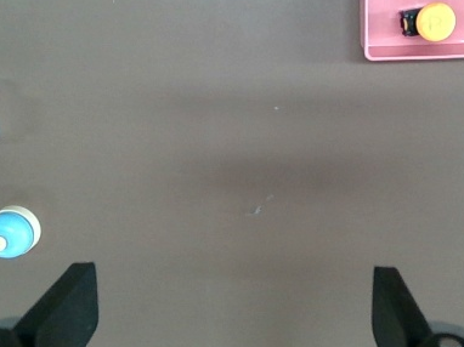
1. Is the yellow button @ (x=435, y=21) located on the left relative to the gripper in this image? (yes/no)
No.
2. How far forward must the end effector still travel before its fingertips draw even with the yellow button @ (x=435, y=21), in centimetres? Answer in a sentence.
For the fingertips to be even with the yellow button @ (x=435, y=21), the arm must advance 31.9 centimetres.
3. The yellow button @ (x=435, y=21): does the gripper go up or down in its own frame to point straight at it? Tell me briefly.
It's up in the gripper's frame.
